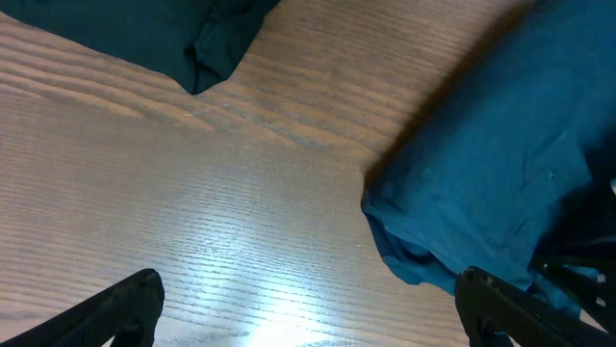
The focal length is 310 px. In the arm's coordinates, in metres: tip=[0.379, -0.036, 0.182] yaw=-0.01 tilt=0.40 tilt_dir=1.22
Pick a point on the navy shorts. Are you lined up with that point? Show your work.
Navy shorts: pixel (491, 165)
Going straight down, the gripper lands at: (279, 193)
Offset right in the picture ≈ 0.190 m
Offset up in the picture ≈ 0.028 m
Picture right, in the arm's axes = (cos(yaw), sin(yaw)) = (cos(-0.01), sin(-0.01)) = (1.000, -0.010)
Picture up, in the arm's axes = (-sin(yaw), cos(yaw)) = (0.010, 1.000)
Move = offset right · picture right + offset up · picture up = 0.190 · (1.000, -0.010) + 0.028 · (0.010, 1.000) = (0.190, 0.026) m
Target = tip + move = (0.379, -0.036) + (0.190, 0.026) = (0.569, -0.010) m
Length of the move = √(0.190² + 0.026²) = 0.192 m
Lined up (within 0.02 m)? 0.192 ≥ 0.02, so no
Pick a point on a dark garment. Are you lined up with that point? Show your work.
Dark garment: pixel (144, 35)
Going straight down, the gripper lands at: (279, 193)
Offset right in the picture ≈ -0.097 m
Offset up in the picture ≈ 0.120 m
Picture right, in the arm's axes = (cos(yaw), sin(yaw)) = (cos(-0.01), sin(-0.01)) = (1.000, -0.010)
Picture up, in the arm's axes = (-sin(yaw), cos(yaw)) = (0.010, 1.000)
Move = offset right · picture right + offset up · picture up = -0.097 · (1.000, -0.010) + 0.120 · (0.010, 1.000) = (-0.096, 0.121) m
Target = tip + move = (0.379, -0.036) + (-0.096, 0.121) = (0.283, 0.085) m
Length of the move = √((-0.096)² + 0.121²) = 0.154 m
Lined up (within 0.02 m)? 0.154 ≥ 0.02, so no
